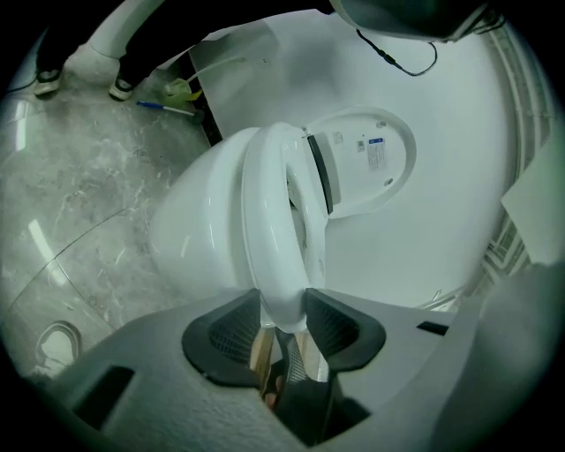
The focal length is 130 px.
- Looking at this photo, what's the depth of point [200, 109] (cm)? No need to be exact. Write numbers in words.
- Fifty-two centimetres.
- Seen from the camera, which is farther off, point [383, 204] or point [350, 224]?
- Point [350, 224].
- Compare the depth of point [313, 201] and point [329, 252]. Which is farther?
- Point [329, 252].
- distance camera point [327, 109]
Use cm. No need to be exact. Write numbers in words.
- Forty-seven centimetres.
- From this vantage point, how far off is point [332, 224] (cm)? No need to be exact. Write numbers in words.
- Seventy-five centimetres.
